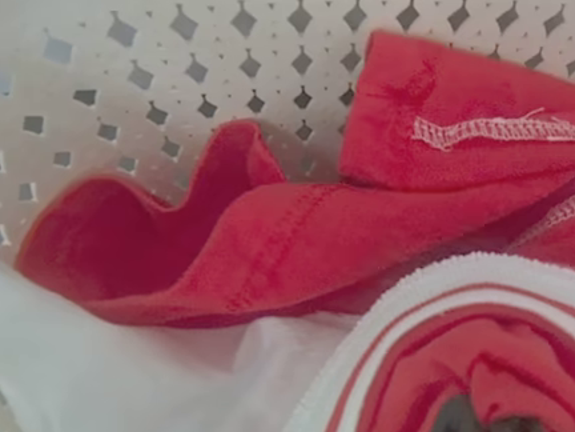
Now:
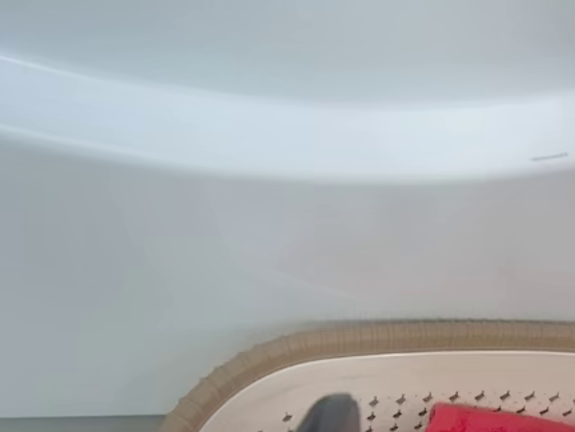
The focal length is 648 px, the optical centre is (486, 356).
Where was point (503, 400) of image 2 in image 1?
[504, 29]
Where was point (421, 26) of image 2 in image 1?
out of view
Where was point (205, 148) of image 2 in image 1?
out of view
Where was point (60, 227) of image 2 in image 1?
out of view
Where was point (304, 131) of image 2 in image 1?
out of view
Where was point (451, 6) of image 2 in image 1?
out of view
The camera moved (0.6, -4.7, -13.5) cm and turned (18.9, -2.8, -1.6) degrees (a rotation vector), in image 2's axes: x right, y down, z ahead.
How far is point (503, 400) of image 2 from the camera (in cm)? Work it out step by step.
Same point in image 1: (504, 29)
Lens distortion: small
Corrected for the turn = (504, 29) rotated by (-18.9, 2.8, 1.6) degrees = (538, 267)
Parallax in y = 267 - 400 = -133 px
Pixels from centre = 267 - 356 = -89 px
Depth = (focal length × move down - pixels from centre × move ahead) / parallax = (648 × (-4.7) - (-89) × (-13.5)) / (-133) = (-3045.6 - 1201.5) / (-133) = -4247.1 / (-133) = 31.9 cm
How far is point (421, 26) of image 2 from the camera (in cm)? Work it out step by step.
Same point in image 1: out of view, so can't triangulate
Depth ≈ 17.2 cm
